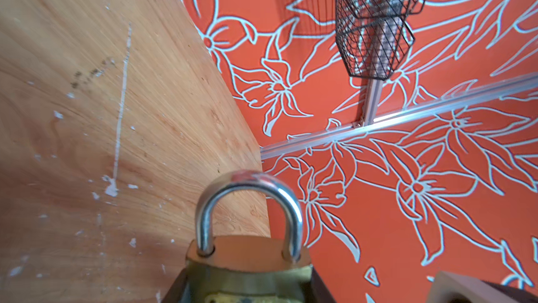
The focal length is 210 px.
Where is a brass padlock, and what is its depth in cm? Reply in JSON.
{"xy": [249, 274], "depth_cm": 7.2}
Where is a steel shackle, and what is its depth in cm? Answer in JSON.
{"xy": [241, 180], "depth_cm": 7.0}
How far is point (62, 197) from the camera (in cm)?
12.9
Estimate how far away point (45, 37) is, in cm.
14.1
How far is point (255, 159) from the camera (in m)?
0.68
